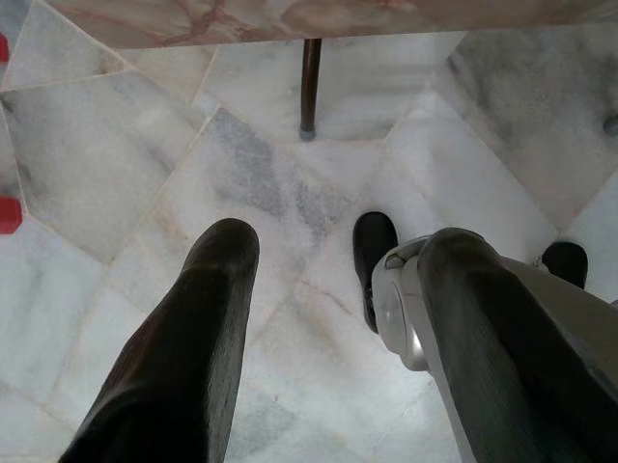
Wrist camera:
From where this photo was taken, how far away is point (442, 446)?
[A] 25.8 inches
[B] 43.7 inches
A
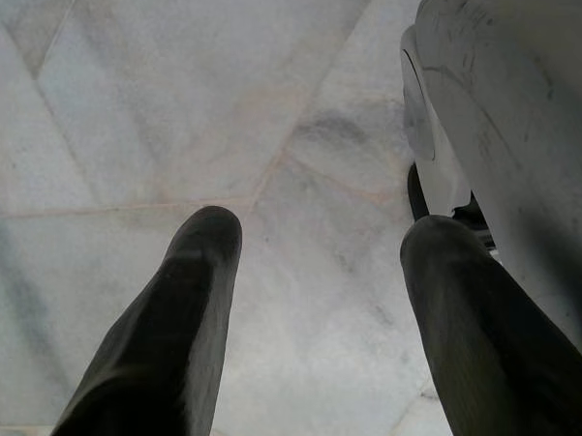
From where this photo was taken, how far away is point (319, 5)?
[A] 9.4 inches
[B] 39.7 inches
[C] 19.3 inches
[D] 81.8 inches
C
